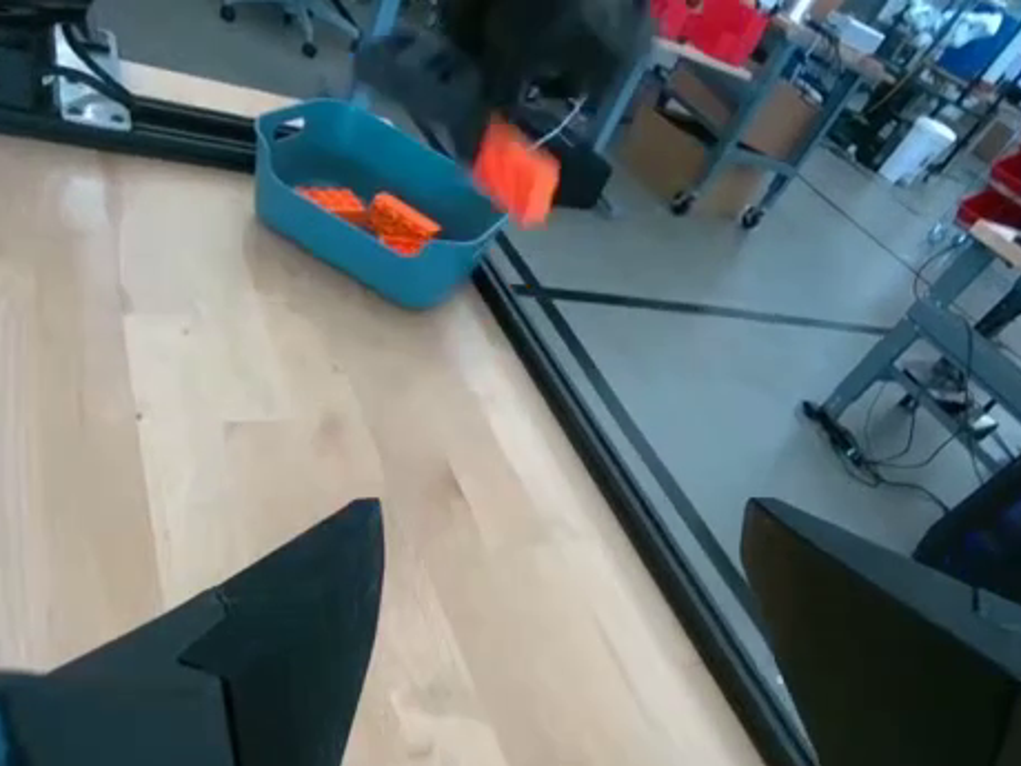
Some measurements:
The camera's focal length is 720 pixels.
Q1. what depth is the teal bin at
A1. ~64.9 cm

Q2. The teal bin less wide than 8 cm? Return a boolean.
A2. false

